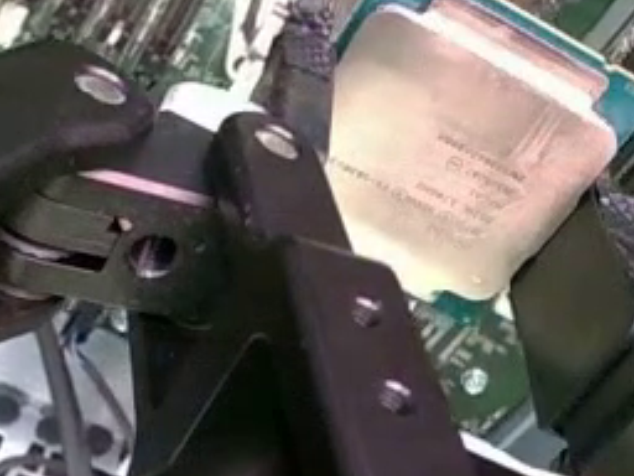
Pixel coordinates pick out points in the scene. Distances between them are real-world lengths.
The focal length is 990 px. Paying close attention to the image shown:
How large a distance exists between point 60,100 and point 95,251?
16mm

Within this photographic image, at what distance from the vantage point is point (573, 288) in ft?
0.468

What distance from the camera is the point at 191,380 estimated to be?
9.8cm

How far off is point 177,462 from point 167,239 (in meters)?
0.037

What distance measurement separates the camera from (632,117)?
0.473 feet

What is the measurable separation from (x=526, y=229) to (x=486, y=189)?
0.010m

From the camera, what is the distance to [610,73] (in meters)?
0.141

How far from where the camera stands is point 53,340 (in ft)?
0.840

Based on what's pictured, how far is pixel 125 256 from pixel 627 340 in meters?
0.065

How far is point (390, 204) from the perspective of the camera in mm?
151

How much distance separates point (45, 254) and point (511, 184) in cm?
7.3

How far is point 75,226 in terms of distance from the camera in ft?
0.331

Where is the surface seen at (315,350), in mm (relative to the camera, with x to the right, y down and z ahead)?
(0, 9, 78)

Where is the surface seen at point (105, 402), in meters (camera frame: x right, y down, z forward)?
(-0.067, 0.053, 0.320)

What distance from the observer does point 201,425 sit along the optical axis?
93mm

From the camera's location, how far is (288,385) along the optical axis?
0.080 metres

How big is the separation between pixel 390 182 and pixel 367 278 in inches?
2.37

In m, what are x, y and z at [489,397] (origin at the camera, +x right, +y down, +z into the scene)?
(0.051, 0.047, 0.287)
